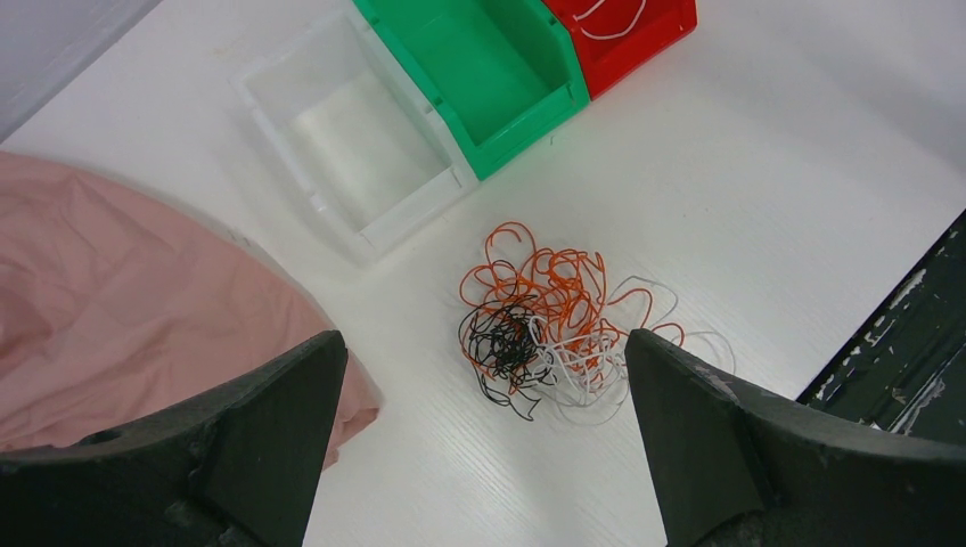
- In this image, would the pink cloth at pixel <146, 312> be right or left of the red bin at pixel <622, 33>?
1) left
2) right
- 1
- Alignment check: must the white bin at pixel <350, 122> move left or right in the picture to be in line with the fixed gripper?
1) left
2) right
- 2
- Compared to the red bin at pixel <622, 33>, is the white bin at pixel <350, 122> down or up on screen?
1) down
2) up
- 1
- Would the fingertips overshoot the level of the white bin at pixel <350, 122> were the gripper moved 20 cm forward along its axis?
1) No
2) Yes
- 1
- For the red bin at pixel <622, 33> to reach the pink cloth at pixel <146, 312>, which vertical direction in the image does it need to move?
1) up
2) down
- 2
